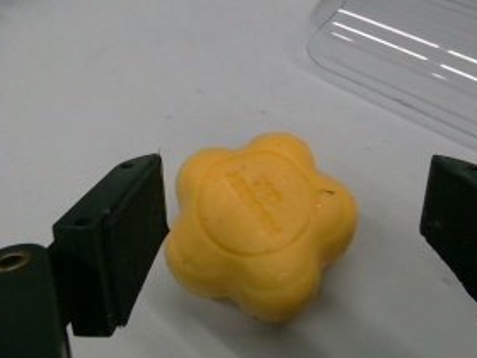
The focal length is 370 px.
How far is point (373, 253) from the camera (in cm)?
14.3
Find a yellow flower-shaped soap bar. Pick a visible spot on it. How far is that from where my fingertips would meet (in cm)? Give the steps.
Where the fingertips would meet: pixel (291, 185), depth ≈ 11.2 cm
Yellow flower-shaped soap bar: pixel (263, 227), depth ≈ 11.3 cm
Ahead = object depth - fingertip depth = 11.3 - 11.2 = 0.1 cm
Right of the fingertips ≈ -0.8 cm
Down from the fingertips ≈ 1.3 cm
Straight-line distance = √(ahead² + right² + down²) = √(0.1² + (-0.8)² + 1.3²) = 1.5 cm
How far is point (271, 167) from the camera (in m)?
0.124
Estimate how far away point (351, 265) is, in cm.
14.1
